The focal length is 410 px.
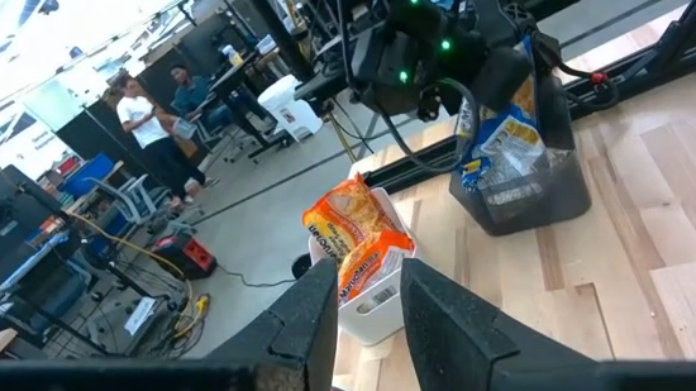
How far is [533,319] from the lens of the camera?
15.49 inches

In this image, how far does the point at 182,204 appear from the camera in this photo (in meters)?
4.545

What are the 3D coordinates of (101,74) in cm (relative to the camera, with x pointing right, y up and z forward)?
(-293.5, 144.7, 476.8)

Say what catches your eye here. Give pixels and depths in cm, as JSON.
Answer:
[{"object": "orange tub", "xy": [370, 304], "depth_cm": 45.6}]

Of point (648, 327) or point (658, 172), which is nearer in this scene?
point (648, 327)

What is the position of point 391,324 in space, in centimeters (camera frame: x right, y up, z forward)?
(5.0, -15.1, 47.6)

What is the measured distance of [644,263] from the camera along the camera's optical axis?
1.215 feet

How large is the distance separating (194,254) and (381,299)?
9.834 feet

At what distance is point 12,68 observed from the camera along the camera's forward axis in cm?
418.1

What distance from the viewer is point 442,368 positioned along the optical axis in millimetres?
77

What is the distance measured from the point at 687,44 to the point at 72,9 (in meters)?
5.718

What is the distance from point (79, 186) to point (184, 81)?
1.597m

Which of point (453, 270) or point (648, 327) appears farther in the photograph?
point (453, 270)

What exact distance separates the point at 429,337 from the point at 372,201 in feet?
1.595

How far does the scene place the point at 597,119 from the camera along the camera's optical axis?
1.804ft

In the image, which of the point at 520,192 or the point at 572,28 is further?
the point at 572,28

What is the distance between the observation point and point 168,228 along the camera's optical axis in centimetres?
393.0

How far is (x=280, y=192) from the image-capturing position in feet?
11.862
